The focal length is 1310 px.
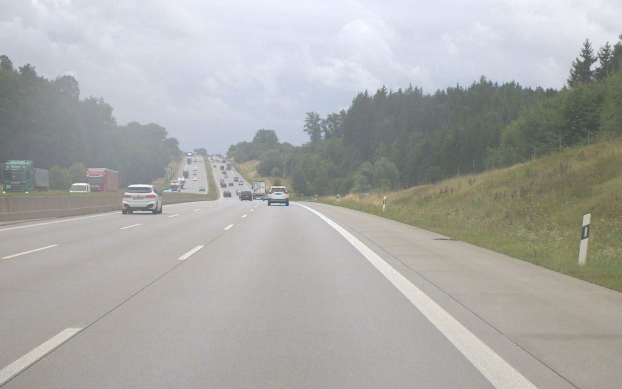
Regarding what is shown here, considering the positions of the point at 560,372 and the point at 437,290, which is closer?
the point at 560,372

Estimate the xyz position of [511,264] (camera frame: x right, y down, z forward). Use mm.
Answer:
(3818, 1333, 24987)

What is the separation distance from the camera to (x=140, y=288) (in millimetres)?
18593

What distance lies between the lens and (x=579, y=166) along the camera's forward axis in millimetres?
61801

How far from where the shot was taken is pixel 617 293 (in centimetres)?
1858

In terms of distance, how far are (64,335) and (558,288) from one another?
28.9 ft

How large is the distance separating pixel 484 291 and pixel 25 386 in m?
10.1

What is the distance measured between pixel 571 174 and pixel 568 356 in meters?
51.4

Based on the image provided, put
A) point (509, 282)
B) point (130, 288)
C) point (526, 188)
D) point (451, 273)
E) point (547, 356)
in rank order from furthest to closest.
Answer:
point (526, 188) → point (451, 273) → point (509, 282) → point (130, 288) → point (547, 356)

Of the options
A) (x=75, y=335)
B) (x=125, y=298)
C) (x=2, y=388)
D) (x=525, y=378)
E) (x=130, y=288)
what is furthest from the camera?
(x=130, y=288)

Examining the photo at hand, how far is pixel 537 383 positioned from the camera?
33.4 feet

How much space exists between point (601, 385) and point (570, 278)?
1156 centimetres

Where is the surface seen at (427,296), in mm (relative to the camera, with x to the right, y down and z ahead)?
(1600, 1381, 17966)

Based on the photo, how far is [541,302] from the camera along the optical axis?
672 inches

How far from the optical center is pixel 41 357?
11.4 meters

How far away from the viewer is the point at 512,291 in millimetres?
18728

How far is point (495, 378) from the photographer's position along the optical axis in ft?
34.1

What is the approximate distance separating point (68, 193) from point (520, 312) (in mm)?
49233

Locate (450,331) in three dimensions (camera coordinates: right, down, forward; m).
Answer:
(1.45, 1.42, 13.65)

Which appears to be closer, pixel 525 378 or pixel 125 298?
pixel 525 378

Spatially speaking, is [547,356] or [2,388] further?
[547,356]

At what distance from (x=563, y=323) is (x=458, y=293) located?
13.2 ft

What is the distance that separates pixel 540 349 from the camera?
12206mm
